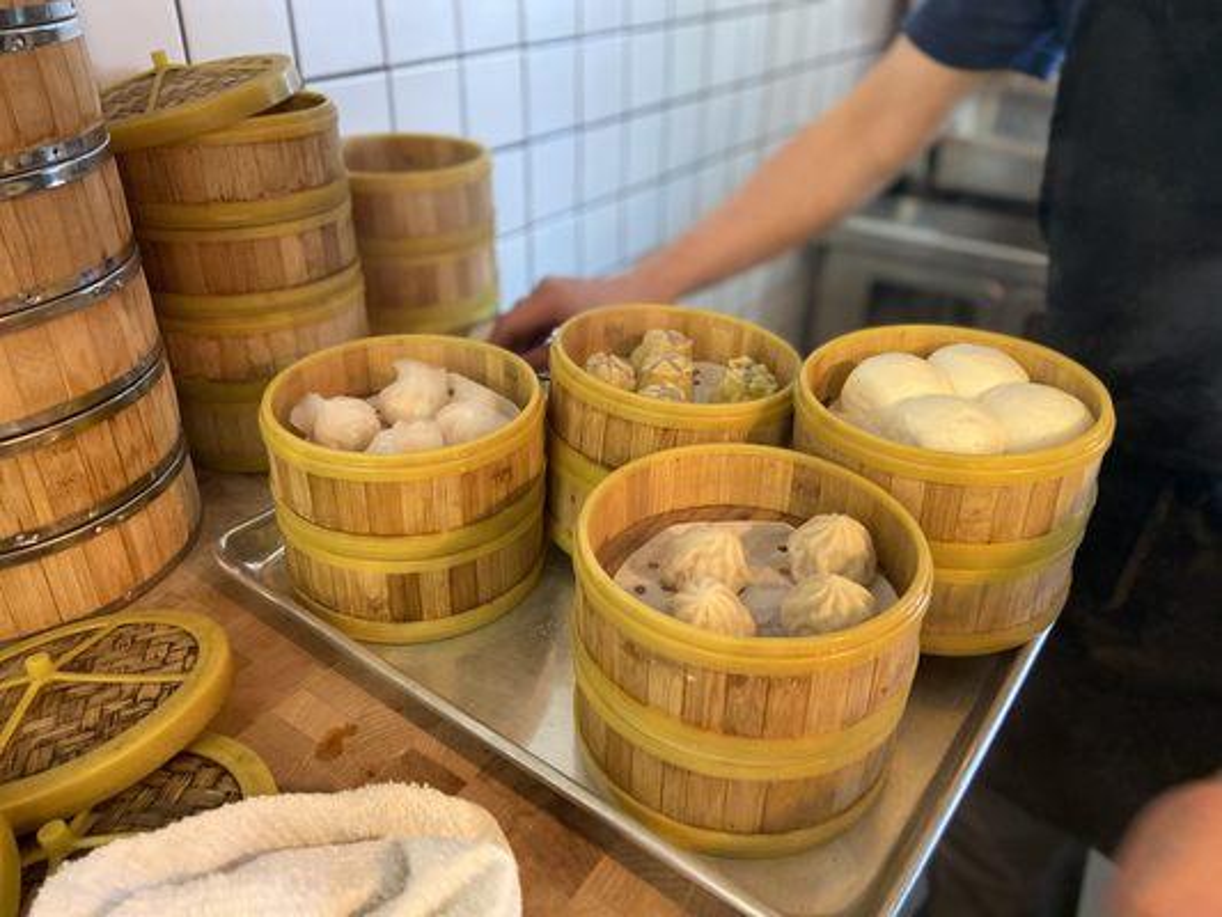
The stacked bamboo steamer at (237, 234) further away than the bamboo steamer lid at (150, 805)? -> yep
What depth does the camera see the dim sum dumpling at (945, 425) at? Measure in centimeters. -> 75.7 centimeters
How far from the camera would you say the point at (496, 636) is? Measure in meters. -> 0.821 meters
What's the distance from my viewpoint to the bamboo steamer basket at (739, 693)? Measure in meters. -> 0.644 meters
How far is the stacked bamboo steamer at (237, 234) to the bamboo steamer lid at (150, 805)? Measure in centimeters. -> 35.9 centimeters
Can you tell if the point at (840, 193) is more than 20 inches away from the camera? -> yep
